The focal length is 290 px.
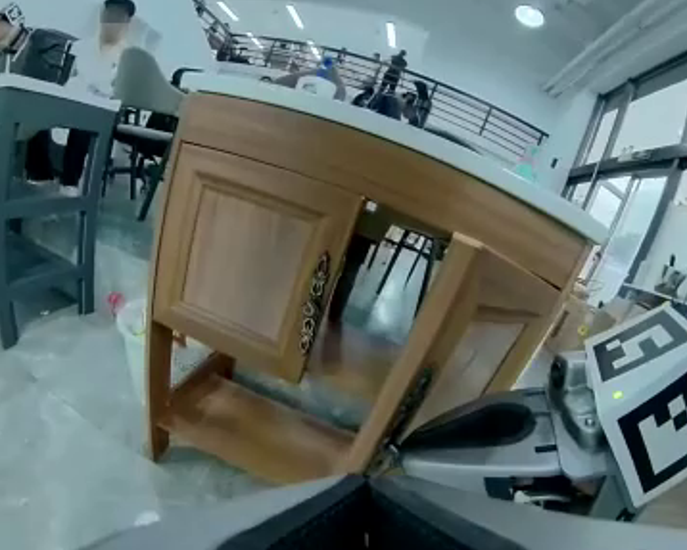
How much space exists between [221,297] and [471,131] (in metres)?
6.541

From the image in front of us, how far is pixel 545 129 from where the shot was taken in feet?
16.809

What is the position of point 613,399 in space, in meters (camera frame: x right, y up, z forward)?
(0.128, -0.053, 0.096)

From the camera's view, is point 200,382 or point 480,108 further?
point 480,108

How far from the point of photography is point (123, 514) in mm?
393

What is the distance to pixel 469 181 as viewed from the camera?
326mm

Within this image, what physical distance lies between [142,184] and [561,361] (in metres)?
2.312

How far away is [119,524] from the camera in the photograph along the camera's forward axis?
0.372 m

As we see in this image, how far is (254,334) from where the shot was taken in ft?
1.348

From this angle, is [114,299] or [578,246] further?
[114,299]

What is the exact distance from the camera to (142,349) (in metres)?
0.590

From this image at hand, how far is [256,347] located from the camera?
1.352 ft

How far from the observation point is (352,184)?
13.86 inches

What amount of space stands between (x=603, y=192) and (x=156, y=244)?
520.9cm

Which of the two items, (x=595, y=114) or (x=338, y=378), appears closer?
(x=338, y=378)

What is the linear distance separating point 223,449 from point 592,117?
6.945 m

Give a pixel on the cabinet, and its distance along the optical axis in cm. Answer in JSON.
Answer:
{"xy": [252, 259], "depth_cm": 39.6}

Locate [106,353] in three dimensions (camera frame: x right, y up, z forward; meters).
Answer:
(-0.787, -0.225, 0.791)
